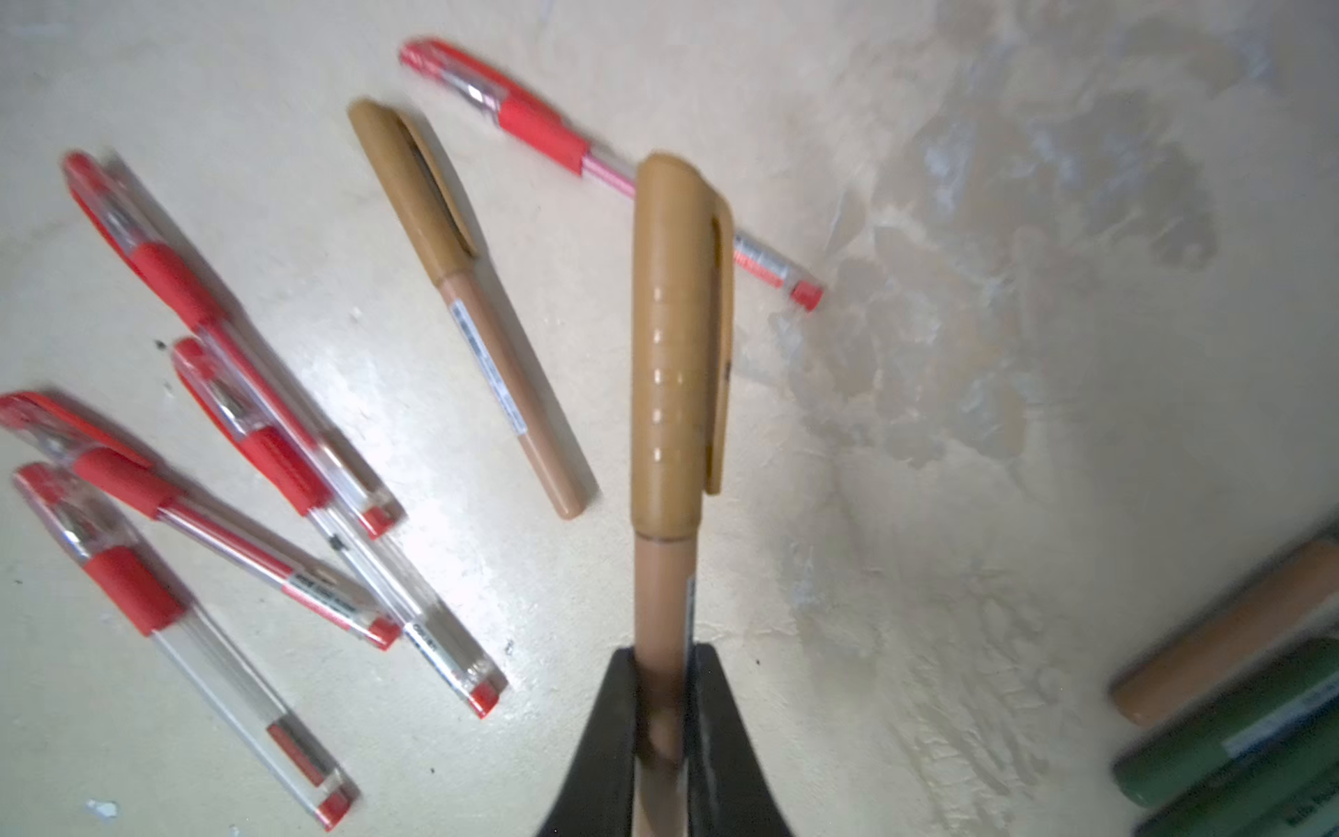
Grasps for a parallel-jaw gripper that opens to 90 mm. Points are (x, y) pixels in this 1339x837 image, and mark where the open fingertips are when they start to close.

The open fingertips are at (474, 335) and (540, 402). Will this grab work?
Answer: No

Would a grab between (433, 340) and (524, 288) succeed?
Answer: Yes

